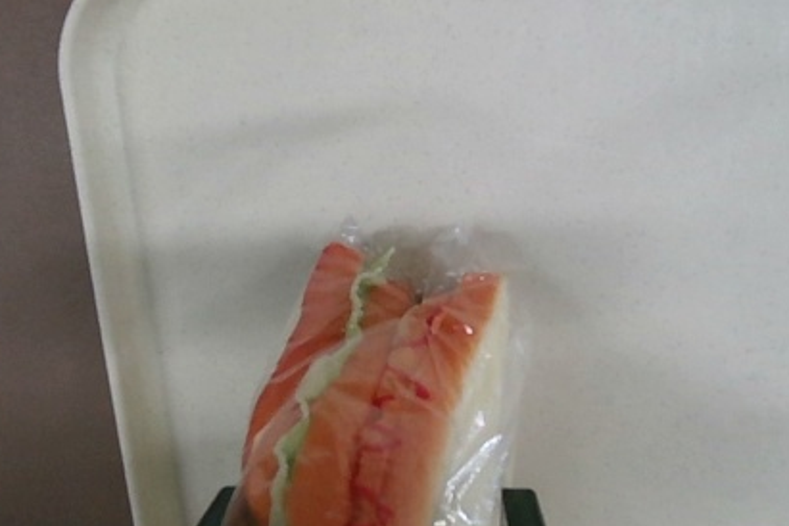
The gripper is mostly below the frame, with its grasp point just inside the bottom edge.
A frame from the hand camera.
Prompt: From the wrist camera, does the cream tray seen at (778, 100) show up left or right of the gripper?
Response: Right, that's it.

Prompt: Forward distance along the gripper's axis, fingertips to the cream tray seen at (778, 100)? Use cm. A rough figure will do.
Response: The cream tray seen at (778, 100) is 5 centimetres ahead.

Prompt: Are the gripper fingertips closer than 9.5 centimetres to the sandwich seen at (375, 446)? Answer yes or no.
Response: yes

